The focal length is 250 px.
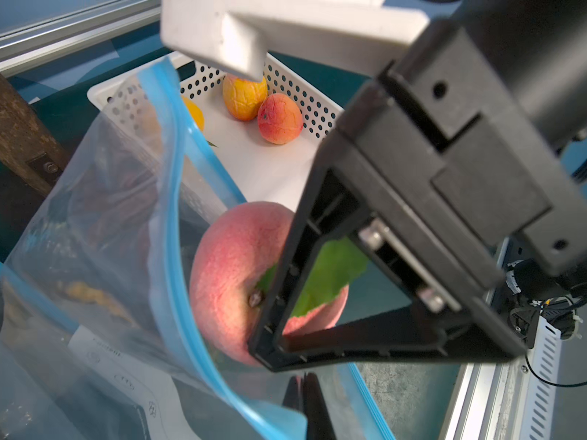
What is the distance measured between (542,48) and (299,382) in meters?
0.106

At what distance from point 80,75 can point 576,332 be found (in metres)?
0.865

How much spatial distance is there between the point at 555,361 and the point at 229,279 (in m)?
0.515

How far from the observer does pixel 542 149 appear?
0.048 meters

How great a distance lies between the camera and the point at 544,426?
29.6cm

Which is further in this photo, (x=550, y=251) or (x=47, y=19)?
(x=47, y=19)

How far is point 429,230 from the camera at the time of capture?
5.4cm

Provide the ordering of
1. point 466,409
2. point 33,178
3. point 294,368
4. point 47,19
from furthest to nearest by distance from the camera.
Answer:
point 47,19
point 466,409
point 33,178
point 294,368

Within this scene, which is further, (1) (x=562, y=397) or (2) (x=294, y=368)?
(1) (x=562, y=397)

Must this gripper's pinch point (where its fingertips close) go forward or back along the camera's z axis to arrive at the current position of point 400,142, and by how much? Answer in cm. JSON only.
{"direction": "back", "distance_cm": 3.9}

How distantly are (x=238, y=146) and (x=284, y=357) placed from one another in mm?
358

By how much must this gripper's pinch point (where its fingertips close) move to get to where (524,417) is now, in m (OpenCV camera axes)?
(0.303, 0.187, 0.205)

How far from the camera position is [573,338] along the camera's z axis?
1.182 ft

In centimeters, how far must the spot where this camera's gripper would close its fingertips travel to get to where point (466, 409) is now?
33.9

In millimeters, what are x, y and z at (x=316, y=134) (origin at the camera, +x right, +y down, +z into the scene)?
(41, -137, 435)

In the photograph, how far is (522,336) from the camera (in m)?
0.327

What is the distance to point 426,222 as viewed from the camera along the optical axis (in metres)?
0.054

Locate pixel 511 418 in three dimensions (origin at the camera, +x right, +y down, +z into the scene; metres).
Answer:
(0.286, 0.243, 0.293)

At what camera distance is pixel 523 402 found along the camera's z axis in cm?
30.5

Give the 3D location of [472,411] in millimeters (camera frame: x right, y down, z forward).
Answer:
(229, 229, 289)

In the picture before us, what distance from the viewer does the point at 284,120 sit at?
1.261 feet

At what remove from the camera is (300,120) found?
40.3cm

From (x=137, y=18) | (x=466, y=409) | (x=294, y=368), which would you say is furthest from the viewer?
(x=137, y=18)

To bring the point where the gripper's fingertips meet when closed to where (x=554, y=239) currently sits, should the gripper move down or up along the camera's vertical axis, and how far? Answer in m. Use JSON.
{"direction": "up", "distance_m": 0.053}

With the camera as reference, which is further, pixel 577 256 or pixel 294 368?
pixel 294 368

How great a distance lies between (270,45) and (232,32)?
0.012 meters

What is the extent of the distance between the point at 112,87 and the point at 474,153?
15.59 inches
